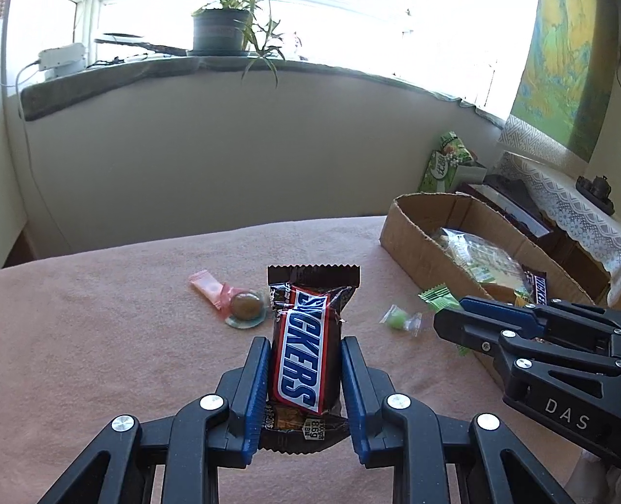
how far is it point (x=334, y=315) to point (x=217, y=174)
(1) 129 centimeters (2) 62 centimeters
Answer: 2
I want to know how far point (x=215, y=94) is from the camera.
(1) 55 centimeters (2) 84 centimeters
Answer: 1
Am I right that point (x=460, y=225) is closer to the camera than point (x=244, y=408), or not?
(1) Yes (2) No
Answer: 2
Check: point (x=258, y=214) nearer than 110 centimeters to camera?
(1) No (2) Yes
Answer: 2
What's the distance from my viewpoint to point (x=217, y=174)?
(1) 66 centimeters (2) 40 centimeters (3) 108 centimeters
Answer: 1
